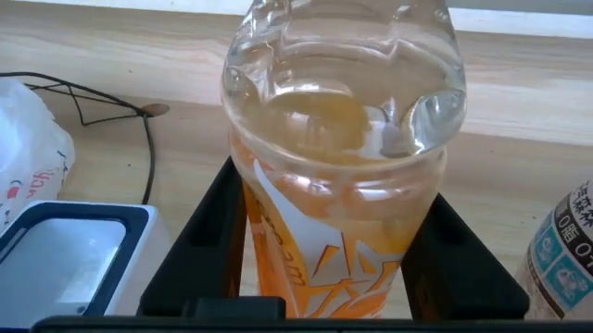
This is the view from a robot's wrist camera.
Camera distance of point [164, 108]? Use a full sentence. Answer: From where the picture was taken, point [164, 108] is about 48.4 cm away.
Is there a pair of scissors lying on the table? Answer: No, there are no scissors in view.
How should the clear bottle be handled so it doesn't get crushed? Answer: Grip it gently but firmly around its sides, without squeezing too hard.
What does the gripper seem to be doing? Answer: It seems to be grasping a clear plastic bottle, or getting ready to.
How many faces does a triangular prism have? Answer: Five faces
